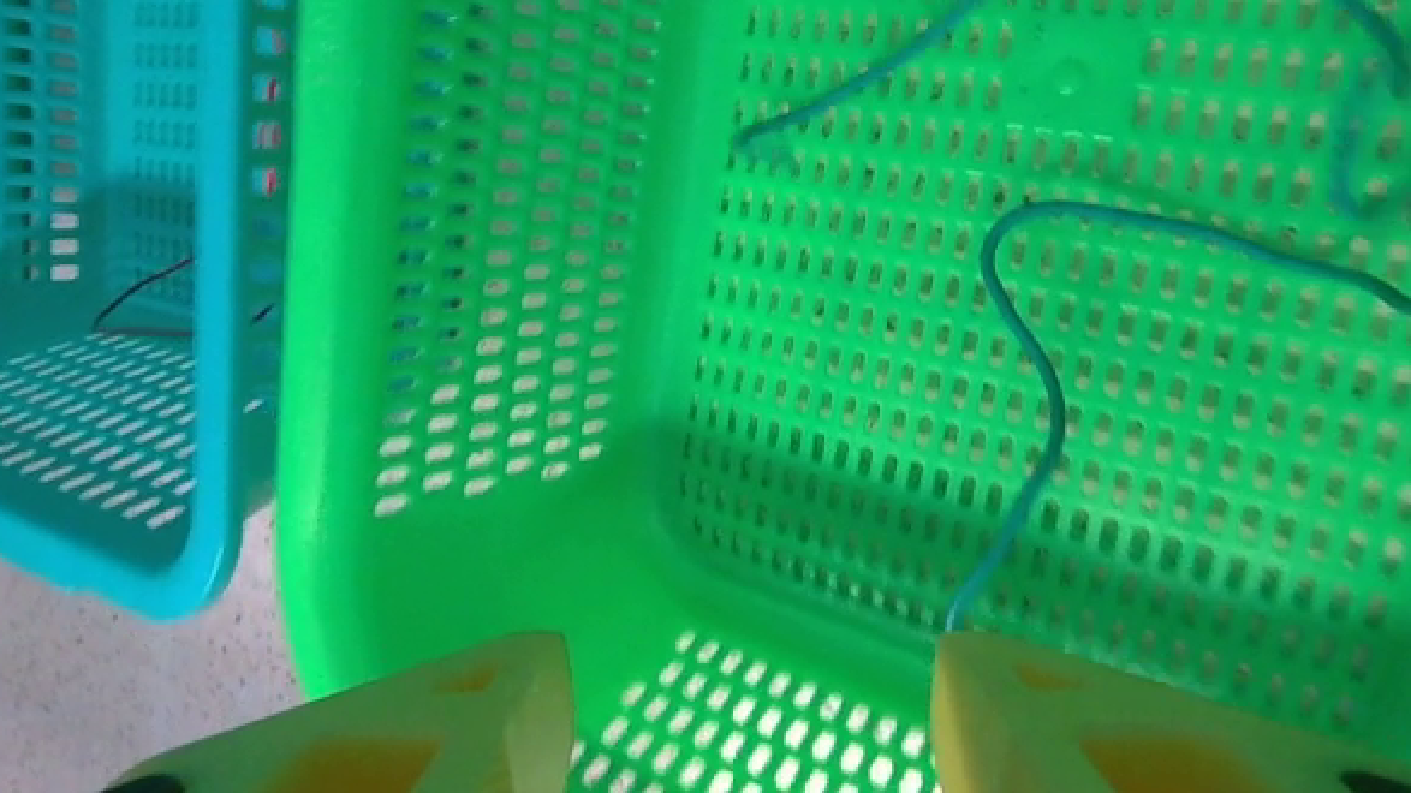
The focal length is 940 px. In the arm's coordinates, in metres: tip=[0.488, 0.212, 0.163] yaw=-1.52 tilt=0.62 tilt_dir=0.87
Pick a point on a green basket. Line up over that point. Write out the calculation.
Green basket: at (667, 400)
Going straight down, the gripper lands at: (1030, 442)
Offset right in the picture ≈ -0.099 m
Offset up in the picture ≈ 0.005 m
Picture right, in the arm's axes = (cos(yaw), sin(yaw)) = (cos(-1.52), sin(-1.52)) = (0.051, -0.999)
Picture up, in the arm's axes = (-sin(yaw), cos(yaw)) = (0.999, 0.051)
Move = offset right * picture right + offset up * picture up = -0.099 * (0.051, -0.999) + 0.005 * (0.999, 0.051) = (0.000, 0.099) m
Target = tip + move = (0.488, 0.212) + (0.000, 0.099) = (0.488, 0.311) m
Length of the move = sqrt(0.000^2 + 0.099^2) = 0.099 m
Lined up already (within 0.02 m)? 0.099 >= 0.02, so no
